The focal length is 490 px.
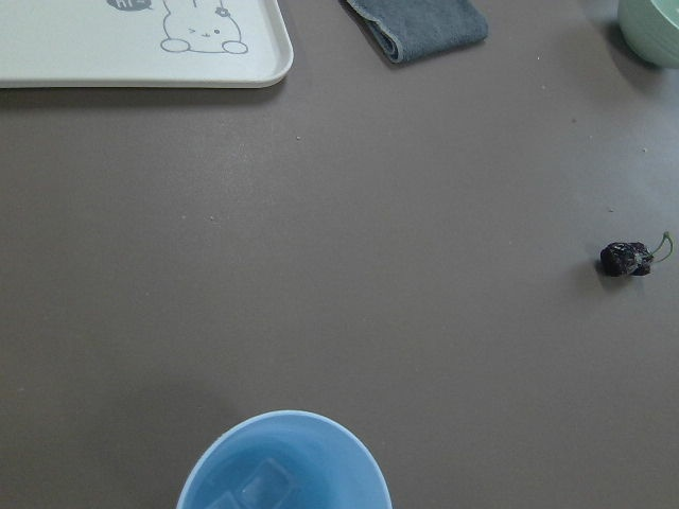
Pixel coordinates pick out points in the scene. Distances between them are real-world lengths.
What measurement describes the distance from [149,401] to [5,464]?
0.063 metres

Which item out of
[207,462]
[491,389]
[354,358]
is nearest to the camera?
[207,462]

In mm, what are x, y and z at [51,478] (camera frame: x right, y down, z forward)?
(-128, 98, 217)

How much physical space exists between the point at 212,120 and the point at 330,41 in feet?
0.428

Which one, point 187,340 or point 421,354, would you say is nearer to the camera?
point 187,340

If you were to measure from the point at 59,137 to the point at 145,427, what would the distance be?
172 millimetres

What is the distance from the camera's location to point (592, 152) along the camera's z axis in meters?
0.449

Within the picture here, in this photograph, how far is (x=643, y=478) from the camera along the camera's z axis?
32.3cm

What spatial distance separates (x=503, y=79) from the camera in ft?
1.472

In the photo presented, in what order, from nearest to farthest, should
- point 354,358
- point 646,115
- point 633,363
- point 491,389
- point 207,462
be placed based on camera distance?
1. point 207,462
2. point 354,358
3. point 491,389
4. point 633,363
5. point 646,115

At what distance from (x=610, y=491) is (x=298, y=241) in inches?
9.98

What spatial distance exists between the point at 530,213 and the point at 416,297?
0.445 ft

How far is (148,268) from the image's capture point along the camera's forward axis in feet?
0.885

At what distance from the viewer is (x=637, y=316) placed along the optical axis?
1.257 feet

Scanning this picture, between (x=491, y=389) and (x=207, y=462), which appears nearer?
(x=207, y=462)

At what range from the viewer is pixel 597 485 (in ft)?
1.017

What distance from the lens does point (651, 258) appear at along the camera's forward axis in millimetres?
388

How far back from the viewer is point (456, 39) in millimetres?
433

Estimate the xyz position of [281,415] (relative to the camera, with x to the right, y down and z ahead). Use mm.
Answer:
(-21, 57, 177)

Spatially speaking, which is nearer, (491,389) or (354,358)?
(354,358)

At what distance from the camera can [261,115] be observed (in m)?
0.339

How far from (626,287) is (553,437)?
15.1 centimetres

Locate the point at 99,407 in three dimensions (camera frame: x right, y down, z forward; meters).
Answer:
(-0.115, 0.072, 0.235)
